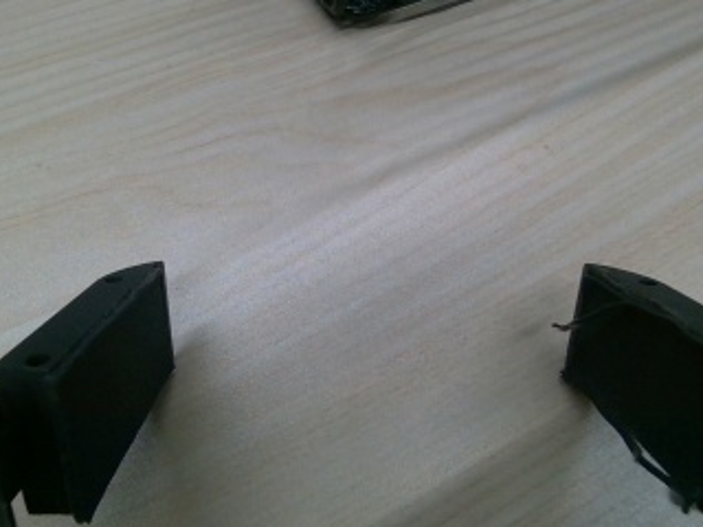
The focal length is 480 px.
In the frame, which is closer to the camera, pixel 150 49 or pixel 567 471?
pixel 567 471

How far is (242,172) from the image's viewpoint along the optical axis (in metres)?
0.125

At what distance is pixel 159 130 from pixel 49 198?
34 millimetres

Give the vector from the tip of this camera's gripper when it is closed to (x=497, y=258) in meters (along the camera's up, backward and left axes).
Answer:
(0.009, -0.002, -0.031)

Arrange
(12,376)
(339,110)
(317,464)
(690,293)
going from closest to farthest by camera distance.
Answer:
1. (12,376)
2. (317,464)
3. (690,293)
4. (339,110)

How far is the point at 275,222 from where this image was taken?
0.389ft

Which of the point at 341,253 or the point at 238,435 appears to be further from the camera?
the point at 341,253

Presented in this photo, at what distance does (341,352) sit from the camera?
10.4cm

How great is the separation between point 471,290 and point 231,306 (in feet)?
0.181

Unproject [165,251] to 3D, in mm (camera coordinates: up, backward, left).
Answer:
(3, -114, 45)

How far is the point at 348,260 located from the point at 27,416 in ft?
0.236

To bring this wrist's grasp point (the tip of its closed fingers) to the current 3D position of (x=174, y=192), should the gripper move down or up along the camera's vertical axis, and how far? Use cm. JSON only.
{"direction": "up", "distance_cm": 2.6}

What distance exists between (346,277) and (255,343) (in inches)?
1.01

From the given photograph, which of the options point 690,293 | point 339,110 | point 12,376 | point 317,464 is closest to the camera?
point 12,376

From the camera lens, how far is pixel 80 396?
0.063 metres

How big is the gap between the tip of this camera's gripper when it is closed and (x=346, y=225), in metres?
0.019

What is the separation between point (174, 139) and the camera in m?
0.130

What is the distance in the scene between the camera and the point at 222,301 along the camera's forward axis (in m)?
0.108

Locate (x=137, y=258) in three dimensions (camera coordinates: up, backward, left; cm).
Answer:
(0.1, -11.3, 5.2)

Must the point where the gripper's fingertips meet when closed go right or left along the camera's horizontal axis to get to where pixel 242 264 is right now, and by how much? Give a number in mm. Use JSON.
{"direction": "left", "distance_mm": 30}

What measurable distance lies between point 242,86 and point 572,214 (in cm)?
9.8

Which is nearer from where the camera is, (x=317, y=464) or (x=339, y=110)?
(x=317, y=464)

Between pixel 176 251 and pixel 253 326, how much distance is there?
0.091ft

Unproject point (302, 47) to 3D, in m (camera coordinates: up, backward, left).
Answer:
(0.068, -0.149, 0.016)

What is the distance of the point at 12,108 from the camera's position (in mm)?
134

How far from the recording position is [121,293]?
0.253 ft

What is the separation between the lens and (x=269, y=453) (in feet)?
0.307
